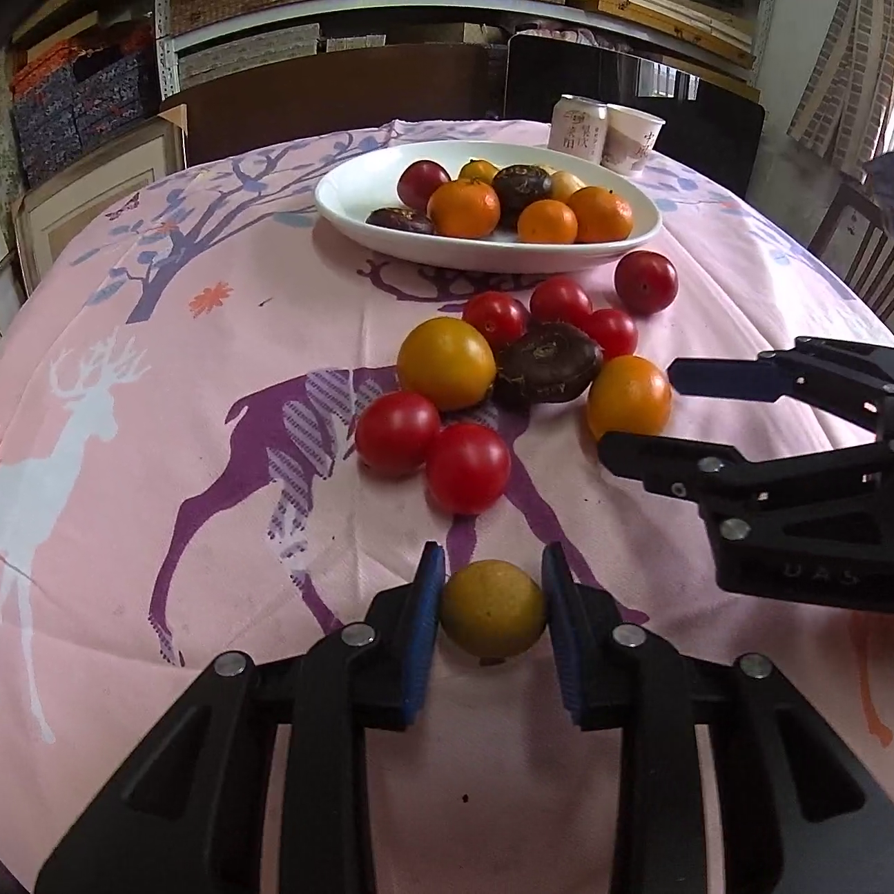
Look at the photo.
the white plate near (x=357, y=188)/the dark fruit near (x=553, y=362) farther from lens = white plate
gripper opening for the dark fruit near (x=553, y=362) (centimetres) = 4.3
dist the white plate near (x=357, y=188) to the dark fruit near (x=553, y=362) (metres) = 0.247
